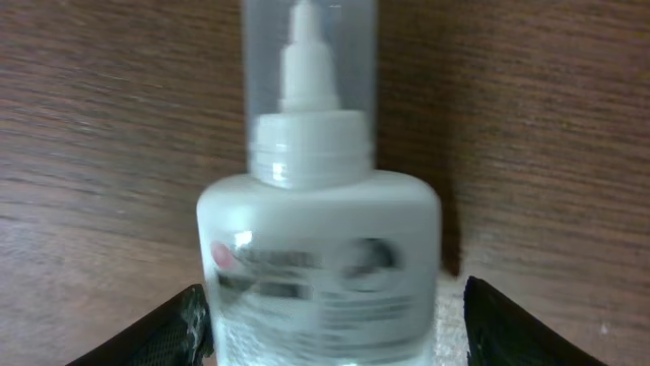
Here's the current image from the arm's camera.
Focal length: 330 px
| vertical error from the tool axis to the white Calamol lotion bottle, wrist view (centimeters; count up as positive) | 3.2 |
